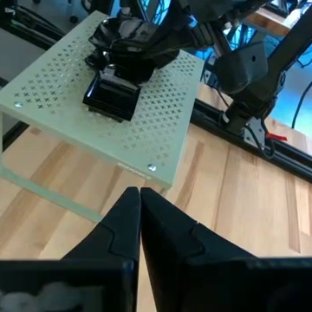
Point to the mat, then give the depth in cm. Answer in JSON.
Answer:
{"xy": [61, 87], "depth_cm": 35.3}

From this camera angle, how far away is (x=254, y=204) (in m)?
0.573

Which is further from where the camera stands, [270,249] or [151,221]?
[270,249]

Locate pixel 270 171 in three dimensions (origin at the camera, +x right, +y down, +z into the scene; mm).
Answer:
(250, 35, 658)

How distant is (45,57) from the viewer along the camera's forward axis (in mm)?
377

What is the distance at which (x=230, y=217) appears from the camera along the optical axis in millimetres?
531

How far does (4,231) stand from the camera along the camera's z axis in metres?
0.357

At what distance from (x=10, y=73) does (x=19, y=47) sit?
348 millimetres

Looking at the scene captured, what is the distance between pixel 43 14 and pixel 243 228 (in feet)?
8.478

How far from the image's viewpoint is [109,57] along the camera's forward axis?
36.9cm

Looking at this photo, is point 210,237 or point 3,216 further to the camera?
point 3,216

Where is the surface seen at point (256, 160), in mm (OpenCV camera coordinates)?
(223, 10, 667)

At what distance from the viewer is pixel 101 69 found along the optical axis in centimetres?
36.6

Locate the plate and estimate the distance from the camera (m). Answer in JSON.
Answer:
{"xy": [114, 96], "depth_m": 0.347}

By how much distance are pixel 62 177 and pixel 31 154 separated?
66 millimetres

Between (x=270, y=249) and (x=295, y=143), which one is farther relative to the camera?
(x=295, y=143)

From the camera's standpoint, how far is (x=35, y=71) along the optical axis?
35.1cm

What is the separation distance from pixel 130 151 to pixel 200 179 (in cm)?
26.6

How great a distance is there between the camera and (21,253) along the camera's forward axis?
35.0 centimetres
